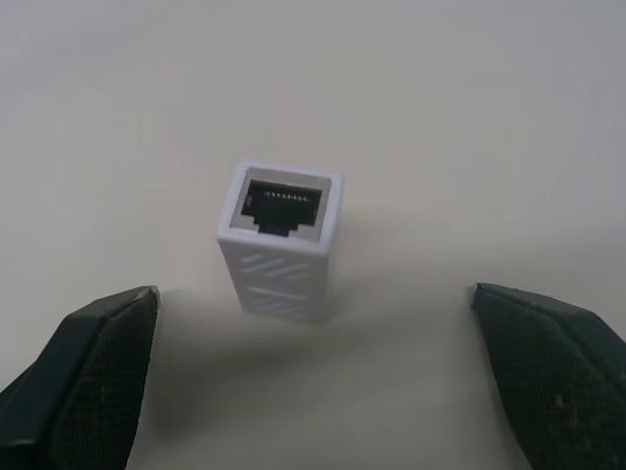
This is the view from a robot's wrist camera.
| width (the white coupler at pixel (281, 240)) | 2 centimetres |
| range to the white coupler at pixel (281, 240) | 8 centimetres |
